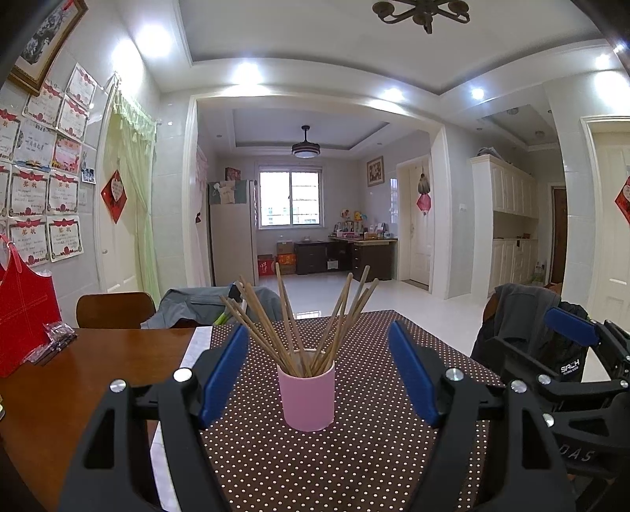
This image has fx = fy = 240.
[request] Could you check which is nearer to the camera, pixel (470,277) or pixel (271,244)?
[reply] pixel (470,277)
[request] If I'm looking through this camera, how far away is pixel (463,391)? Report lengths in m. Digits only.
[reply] 0.06
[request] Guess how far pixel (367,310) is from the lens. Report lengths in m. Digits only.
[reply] 2.82
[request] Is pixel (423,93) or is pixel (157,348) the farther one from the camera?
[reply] pixel (423,93)
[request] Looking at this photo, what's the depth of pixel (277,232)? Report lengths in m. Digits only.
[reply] 5.03
